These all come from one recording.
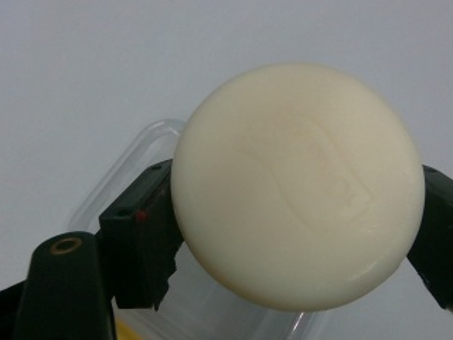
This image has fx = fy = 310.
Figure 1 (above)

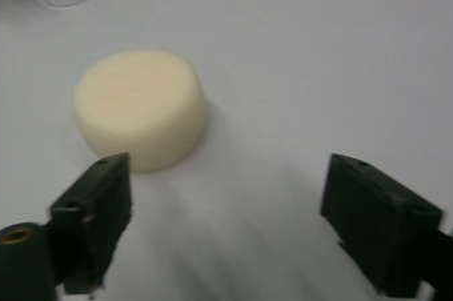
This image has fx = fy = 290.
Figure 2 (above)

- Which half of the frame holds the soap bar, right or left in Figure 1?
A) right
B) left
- A) right
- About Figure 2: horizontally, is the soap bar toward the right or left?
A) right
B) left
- B) left
